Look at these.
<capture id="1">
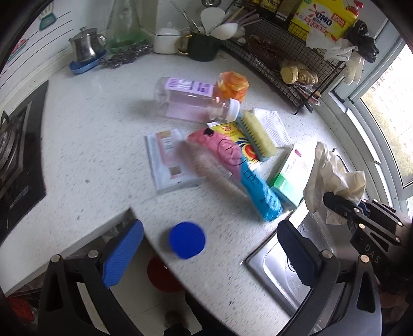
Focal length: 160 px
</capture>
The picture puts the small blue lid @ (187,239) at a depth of 6.8 in.
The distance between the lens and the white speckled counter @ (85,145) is 8.0 in.
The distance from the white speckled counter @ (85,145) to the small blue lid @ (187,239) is 8.6 in.
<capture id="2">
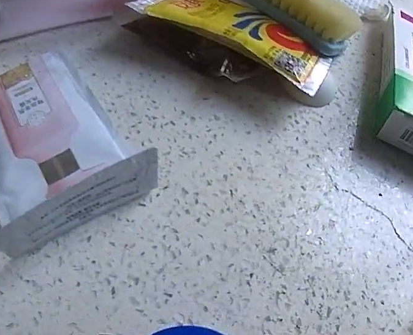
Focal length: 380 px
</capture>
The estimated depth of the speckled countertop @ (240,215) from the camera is 5.5 in.
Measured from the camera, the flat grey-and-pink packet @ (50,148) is 5.7 in away.
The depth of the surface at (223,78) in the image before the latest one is 9.5 in.
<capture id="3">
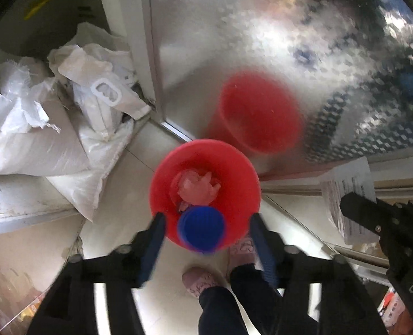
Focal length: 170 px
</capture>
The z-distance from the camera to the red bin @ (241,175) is 14.9 in.
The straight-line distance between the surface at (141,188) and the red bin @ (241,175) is 12.7 in.
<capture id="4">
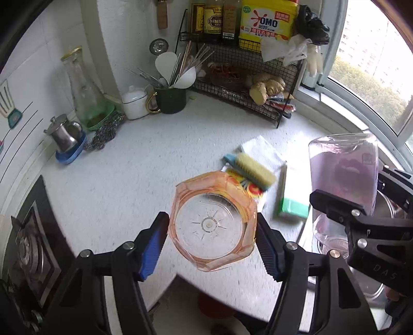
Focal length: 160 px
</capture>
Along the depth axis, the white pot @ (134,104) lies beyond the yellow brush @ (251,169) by 3.2 in.
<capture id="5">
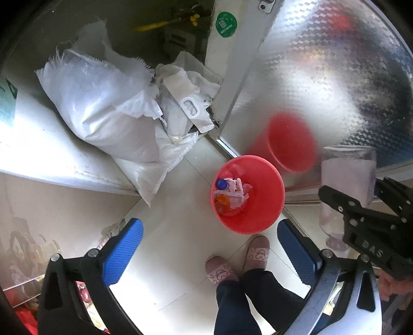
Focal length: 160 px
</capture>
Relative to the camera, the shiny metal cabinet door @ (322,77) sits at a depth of 5.6 in.
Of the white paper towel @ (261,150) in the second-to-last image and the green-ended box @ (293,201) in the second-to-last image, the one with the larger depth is the white paper towel.
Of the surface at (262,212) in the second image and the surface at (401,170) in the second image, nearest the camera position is the surface at (262,212) in the second image.
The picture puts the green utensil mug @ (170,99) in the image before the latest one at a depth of 14.5 in.
